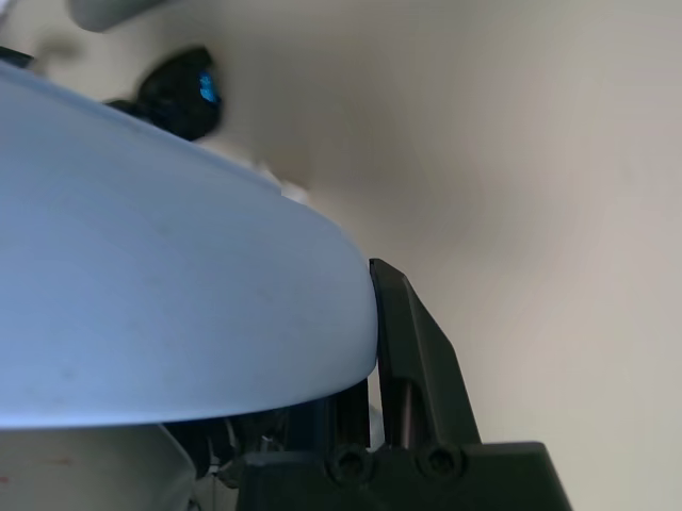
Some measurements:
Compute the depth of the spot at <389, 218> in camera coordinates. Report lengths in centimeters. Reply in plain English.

The spot at <389, 218> has a depth from the camera of 23.7 cm.

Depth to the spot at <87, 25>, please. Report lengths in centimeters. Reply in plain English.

The spot at <87, 25> has a depth from the camera of 34.4 cm.

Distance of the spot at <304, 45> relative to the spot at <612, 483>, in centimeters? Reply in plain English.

A straight line from the spot at <612, 483> to the spot at <304, 45> would be 28.2 cm long.

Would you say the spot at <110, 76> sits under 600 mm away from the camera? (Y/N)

Y

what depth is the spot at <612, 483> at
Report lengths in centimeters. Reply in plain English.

The estimated depth of the spot at <612, 483> from the camera is 19.8 cm.

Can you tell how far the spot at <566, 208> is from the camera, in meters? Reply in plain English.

Measured from the camera, the spot at <566, 208> is 0.191 m away.

